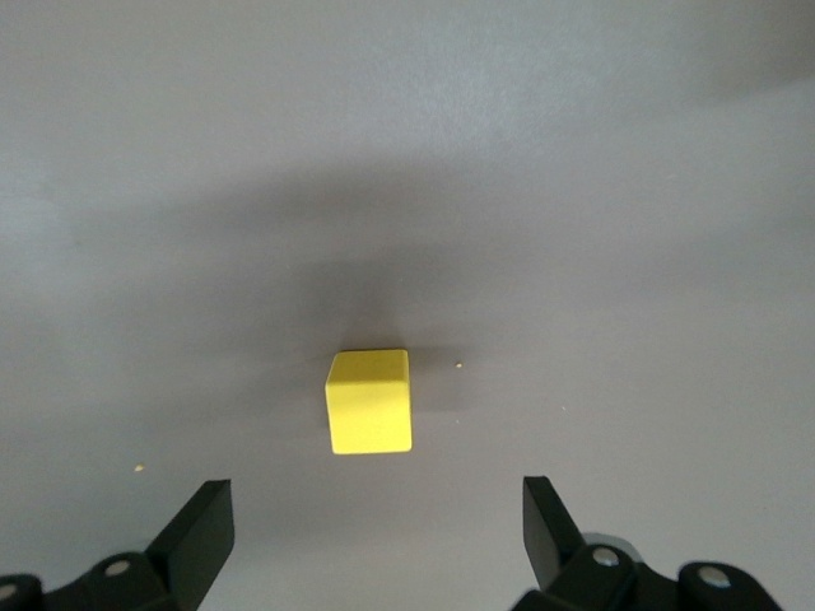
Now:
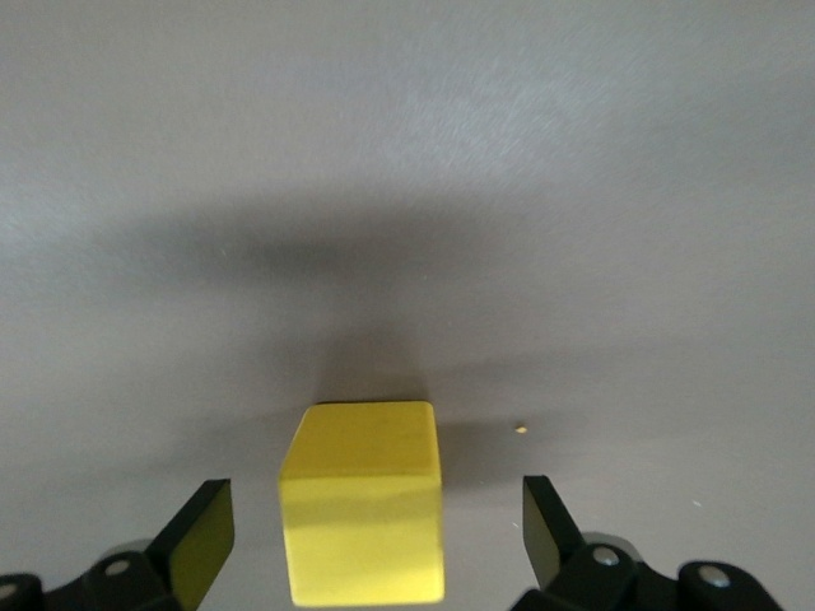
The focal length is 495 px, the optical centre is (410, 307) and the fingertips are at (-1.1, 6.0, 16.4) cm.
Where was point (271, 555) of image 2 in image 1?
[316, 441]
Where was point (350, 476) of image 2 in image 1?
[363, 384]
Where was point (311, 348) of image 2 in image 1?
[336, 305]
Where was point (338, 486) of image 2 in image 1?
[357, 389]
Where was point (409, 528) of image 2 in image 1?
[393, 410]
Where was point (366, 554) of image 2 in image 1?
[371, 424]
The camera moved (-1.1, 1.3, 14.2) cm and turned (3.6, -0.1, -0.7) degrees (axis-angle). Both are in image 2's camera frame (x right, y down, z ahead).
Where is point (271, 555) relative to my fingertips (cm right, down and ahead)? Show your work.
Same point in image 1: (316, 441)
Lens distortion: small
With the camera's turn undone = (316, 441) rotated by (-3.6, 0.1, 0.7) degrees = (313, 474)
Disparity in y = 474 - 555 = -81 px
Pixels from centre = 474 - 307 = 167 px
Depth = (focal length * move down - pixels from centre * move ahead) / disparity = (495 * 1.3 - 167 * 14.2) / (-81) = (643.5 - 2371.4) / (-81) = -1727.9 / (-81) = 21.3 cm
Right of the camera: about -6.1 cm
Down from the camera: about 10.8 cm
Offset = (right, down, depth) - fingertips = (-6.1, 10.8, 21.3) - (-1.1, 6.0, 16.4) = (-5.0, 4.8, 4.9) cm
Is that point where the fingertips would close? no
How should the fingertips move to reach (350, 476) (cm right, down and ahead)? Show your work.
Same point in image 1: (363, 384)
Lens distortion: small
With the camera's turn undone = (363, 384) rotated by (-3.6, 0.1, 0.7) degrees = (362, 416)
Disparity in y = 416 - 476 = -60 px
Pixels from centre = 416 - 307 = 109 px
Depth = (focal length * move down - pixels from centre * move ahead) / disparity = (495 * 1.3 - 109 * 14.2) / (-60) = (643.5 - 1547.8) / (-60) = -904.3 / (-60) = 15.1 cm
Right of the camera = (x - centre x) * depth / focal length = (350 - 410) * 15.1 / 495 = -1.8 cm
Down from the camera = (y - centre y) * depth / focal length = (476 - 307) * 15.1 / 495 = 5.2 cm
Offset = (right, down, depth) - fingertips = (-1.8, 5.2, 15.1) - (-1.1, 6.0, 16.4) = (-0.7, -0.8, -1.3) cm
Is that point where the fingertips would close? yes
